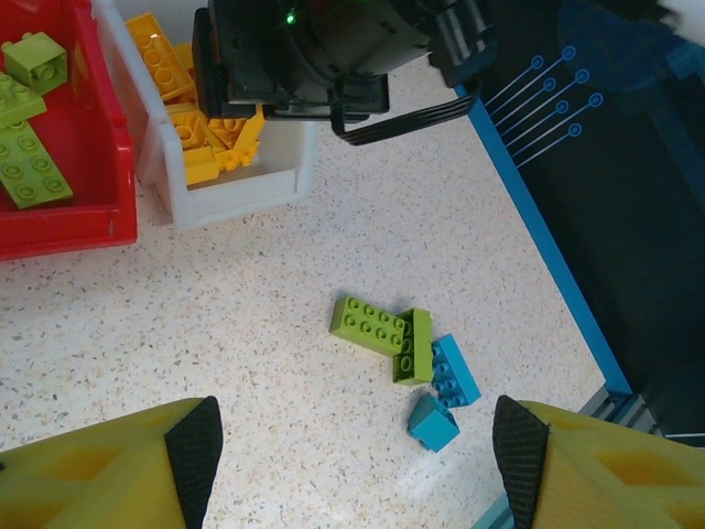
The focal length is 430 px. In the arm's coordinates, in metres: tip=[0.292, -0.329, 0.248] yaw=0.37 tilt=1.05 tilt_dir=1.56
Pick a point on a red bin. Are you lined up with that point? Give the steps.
Red bin: at (66, 231)
Spot straight below the gripper: (158, 455)
Error right in the picture ≈ -0.083 m
Error up in the picture ≈ 0.119 m
Picture right, in the arm's axes = (cos(yaw), sin(yaw)) = (cos(0.37), sin(0.37)) = (0.932, 0.362)
Picture up, in the arm's axes = (-sin(yaw), cos(yaw)) = (-0.362, 0.932)
Move = error right * picture right + error up * picture up = -0.083 * (0.932, 0.362) + 0.119 * (-0.362, 0.932) = (-0.120, 0.081) m
New position = tip + move = (0.292, -0.329) + (-0.120, 0.081) = (0.172, -0.248) m
Length of the move = sqrt((-0.120)^2 + 0.081^2) = 0.145 m
Lined up (within 0.02 m)? 0.145 >= 0.02, so no
